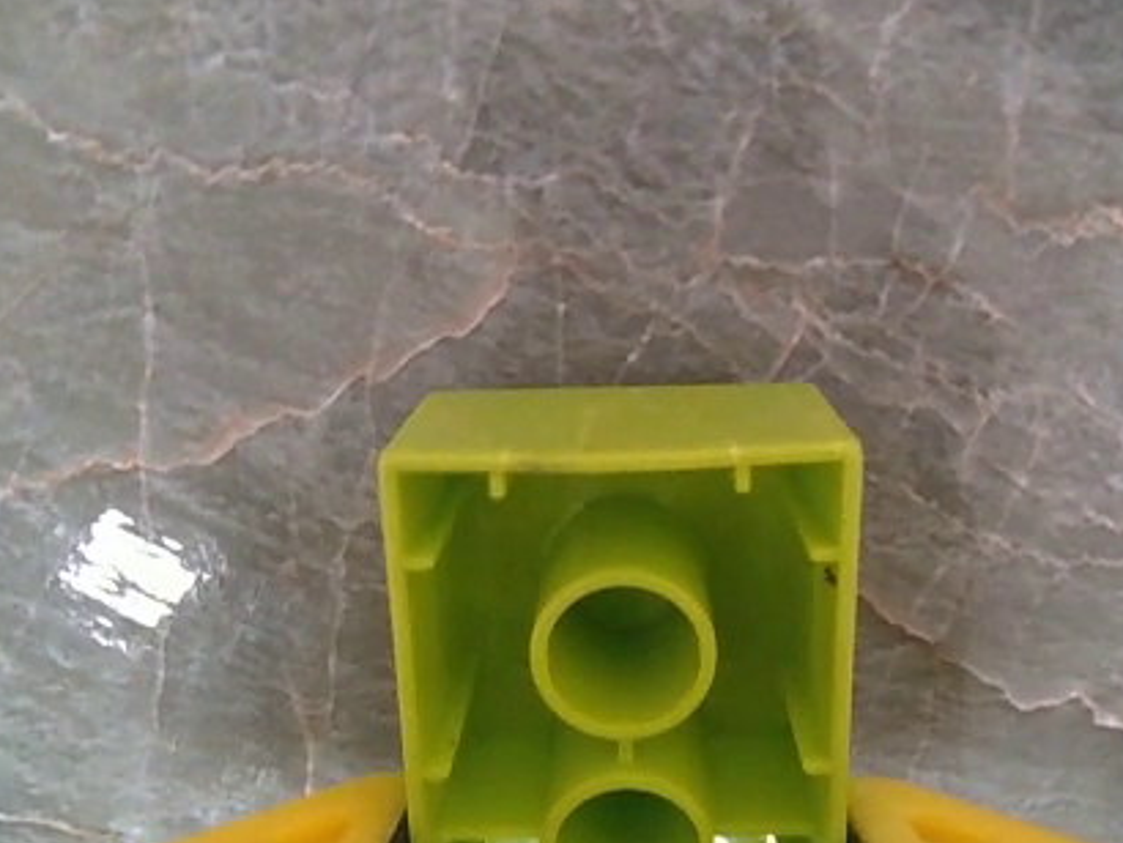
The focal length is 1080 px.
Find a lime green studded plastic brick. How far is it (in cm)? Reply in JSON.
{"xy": [623, 565], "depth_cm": 7.5}
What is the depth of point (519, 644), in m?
0.091
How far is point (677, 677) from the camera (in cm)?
7.9
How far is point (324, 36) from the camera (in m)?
0.086
